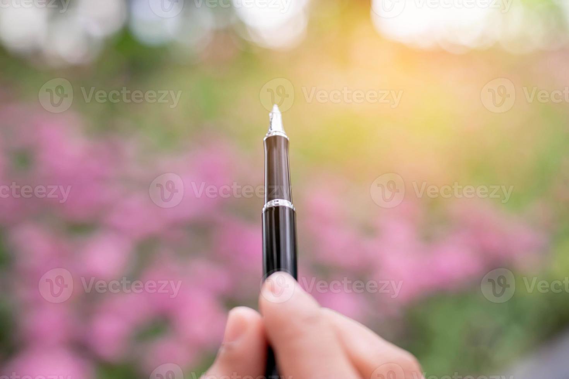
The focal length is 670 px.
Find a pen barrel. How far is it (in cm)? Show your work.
Location: (279, 241)
Edges: (279, 205), (279, 270)
Size in the image = 270 - 205 = 65 px
True size: about 2.3 cm
Distance = focal length * true size / size in the image = 670 * 2.3 / 65 = 23.7 cm
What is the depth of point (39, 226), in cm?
34.5
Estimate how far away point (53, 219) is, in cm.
34.8
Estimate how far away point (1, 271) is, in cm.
33.9
